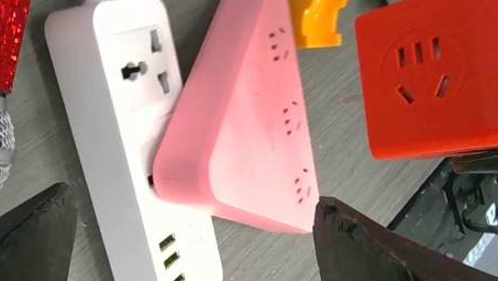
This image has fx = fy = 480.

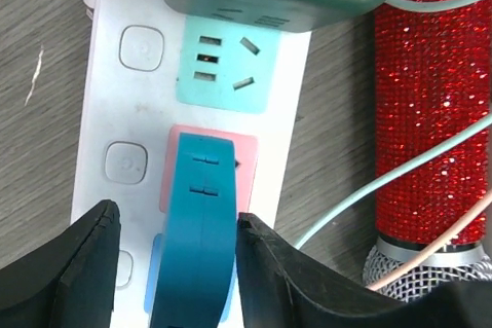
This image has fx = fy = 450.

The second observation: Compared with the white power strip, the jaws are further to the right in the image.
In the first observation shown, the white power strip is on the left.
